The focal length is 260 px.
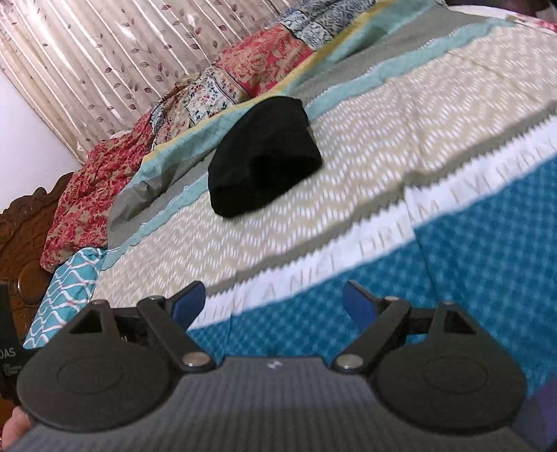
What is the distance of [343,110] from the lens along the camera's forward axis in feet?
1.303

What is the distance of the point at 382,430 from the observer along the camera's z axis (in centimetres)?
3.4

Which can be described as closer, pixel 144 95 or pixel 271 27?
pixel 271 27

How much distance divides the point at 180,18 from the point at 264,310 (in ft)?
4.548

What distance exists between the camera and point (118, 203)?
85.1 centimetres

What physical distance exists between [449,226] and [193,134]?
0.679 metres

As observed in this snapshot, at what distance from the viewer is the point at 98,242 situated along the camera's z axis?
32.67 inches

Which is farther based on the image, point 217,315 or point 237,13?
point 237,13

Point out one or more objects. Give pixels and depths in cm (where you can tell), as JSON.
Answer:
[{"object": "leaf-print curtain", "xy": [103, 62], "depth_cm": 99.4}, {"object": "carved wooden headboard", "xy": [25, 236]}]

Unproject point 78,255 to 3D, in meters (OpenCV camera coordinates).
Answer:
(-0.750, 0.121, 0.780)

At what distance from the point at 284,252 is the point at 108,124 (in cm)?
150.5

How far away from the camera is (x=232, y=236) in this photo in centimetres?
38.3

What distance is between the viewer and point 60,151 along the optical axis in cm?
117.1

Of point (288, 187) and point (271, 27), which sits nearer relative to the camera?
point (288, 187)

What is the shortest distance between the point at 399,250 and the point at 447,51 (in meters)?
0.420

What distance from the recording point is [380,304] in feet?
0.307

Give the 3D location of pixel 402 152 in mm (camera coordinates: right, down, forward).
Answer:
(136, -77, 253)

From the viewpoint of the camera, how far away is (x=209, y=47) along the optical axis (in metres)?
1.072
